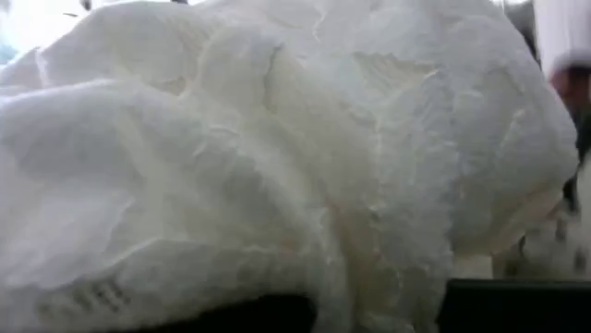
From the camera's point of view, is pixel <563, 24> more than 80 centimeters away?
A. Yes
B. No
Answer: A. Yes
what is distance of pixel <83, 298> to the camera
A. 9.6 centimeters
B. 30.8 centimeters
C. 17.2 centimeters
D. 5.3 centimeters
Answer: D. 5.3 centimeters
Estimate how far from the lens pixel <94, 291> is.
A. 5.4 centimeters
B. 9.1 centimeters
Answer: A. 5.4 centimeters
